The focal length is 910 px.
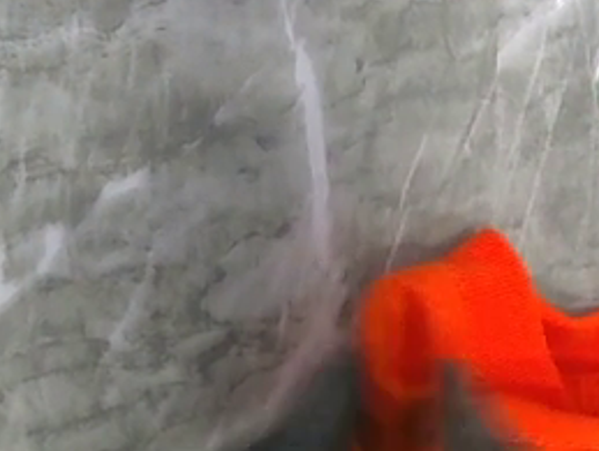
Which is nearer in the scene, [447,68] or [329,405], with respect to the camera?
[329,405]

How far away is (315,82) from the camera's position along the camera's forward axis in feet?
0.515

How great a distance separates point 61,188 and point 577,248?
10.4 centimetres

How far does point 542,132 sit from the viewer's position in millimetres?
177

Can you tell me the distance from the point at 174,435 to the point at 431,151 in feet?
0.228

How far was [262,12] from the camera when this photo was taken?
151mm

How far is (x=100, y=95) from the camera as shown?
145mm

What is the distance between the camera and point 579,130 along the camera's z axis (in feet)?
0.589

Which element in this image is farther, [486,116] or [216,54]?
[486,116]

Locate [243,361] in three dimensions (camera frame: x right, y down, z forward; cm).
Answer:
(-1.0, 2.5, 16.6)

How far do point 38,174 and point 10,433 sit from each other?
0.141 feet

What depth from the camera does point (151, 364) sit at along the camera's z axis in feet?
0.522

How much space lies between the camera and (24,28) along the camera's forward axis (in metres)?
0.139

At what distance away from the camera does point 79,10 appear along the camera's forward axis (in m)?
0.141

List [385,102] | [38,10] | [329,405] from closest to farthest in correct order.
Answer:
[329,405] < [38,10] < [385,102]

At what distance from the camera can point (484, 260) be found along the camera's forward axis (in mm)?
171

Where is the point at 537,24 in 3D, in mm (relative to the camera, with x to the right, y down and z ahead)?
(45, -38, 170)

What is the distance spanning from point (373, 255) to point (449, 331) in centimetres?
2.0

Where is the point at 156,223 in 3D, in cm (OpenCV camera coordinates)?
(-2.3, 0.0, 15.3)

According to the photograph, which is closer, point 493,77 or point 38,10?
point 38,10

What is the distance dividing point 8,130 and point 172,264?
33 mm

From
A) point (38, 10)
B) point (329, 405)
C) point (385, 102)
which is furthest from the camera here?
point (385, 102)

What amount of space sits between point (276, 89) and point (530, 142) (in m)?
0.054
